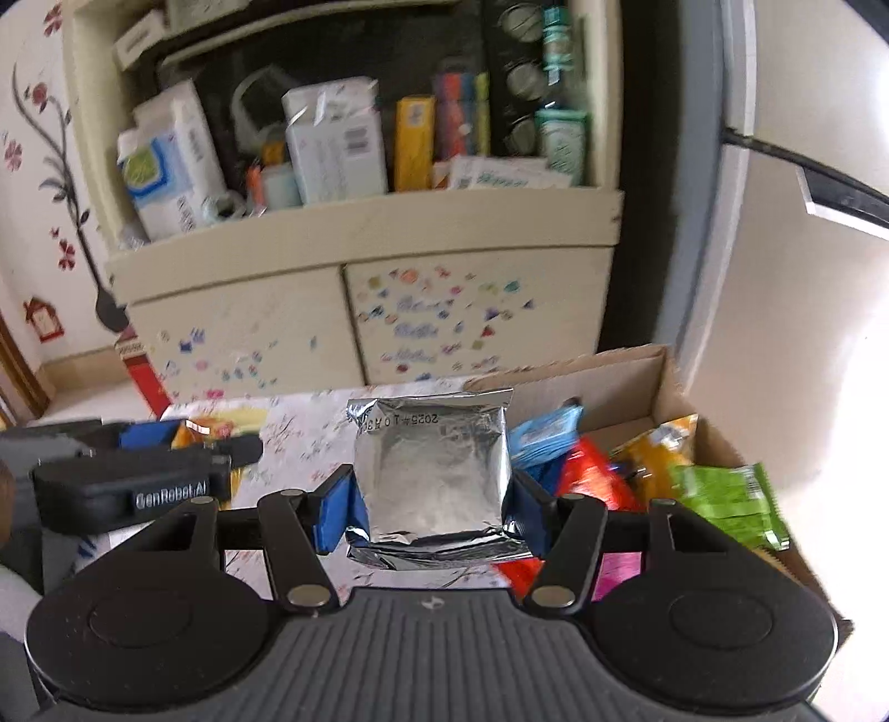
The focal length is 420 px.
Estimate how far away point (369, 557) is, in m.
0.117
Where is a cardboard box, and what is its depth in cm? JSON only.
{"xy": [628, 392], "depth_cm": 34.1}
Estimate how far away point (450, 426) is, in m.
0.138
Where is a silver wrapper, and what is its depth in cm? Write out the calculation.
Location: (430, 457)
Edges: (359, 486), (509, 476)
Size in the image = sqrt((509 - 359)^2 + (486 - 476)^2) = 150 px
True size: about 4.8 cm
Depth = focal length * true size / size in the image = 420 * 4.8 / 150 = 13.4 cm
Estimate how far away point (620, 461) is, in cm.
28.6
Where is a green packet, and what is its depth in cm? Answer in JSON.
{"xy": [736, 500], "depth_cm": 21.0}
